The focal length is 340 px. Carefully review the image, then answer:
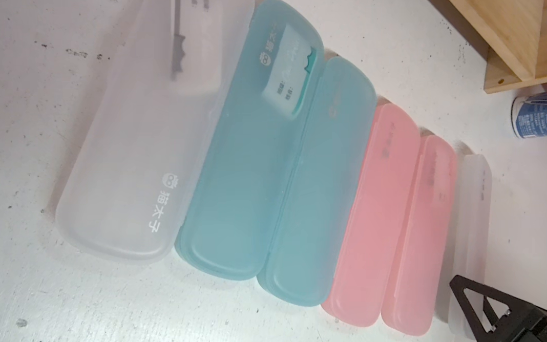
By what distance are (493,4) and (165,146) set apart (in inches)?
15.53

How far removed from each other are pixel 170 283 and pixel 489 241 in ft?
1.574

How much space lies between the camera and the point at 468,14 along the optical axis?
381mm

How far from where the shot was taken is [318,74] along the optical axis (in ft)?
1.050

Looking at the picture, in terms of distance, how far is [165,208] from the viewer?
0.761ft

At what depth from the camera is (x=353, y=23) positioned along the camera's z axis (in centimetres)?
36.5

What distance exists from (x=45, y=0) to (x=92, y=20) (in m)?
0.026

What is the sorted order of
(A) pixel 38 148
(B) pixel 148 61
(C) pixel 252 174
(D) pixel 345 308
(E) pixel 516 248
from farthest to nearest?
(E) pixel 516 248 > (D) pixel 345 308 > (C) pixel 252 174 > (B) pixel 148 61 > (A) pixel 38 148

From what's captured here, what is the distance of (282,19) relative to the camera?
0.968ft

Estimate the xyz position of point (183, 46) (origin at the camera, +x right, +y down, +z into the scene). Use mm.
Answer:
(-65, -83, 247)

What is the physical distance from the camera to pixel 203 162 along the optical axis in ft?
0.846

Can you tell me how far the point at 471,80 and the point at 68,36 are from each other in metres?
0.500

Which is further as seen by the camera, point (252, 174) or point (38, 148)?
point (252, 174)

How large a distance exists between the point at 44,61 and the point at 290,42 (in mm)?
182

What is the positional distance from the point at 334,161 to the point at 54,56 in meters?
0.232

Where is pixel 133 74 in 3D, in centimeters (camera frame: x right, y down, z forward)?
(-9.4, -6.1, 23.1)

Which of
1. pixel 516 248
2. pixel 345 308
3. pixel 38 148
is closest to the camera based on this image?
pixel 38 148

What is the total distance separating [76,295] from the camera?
0.703ft

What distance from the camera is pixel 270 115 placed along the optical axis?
0.286m

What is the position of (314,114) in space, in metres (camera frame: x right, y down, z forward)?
(0.037, -0.048, 0.314)

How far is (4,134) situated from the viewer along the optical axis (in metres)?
0.197

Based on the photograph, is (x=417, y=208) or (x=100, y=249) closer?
(x=100, y=249)

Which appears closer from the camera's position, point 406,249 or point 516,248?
point 406,249
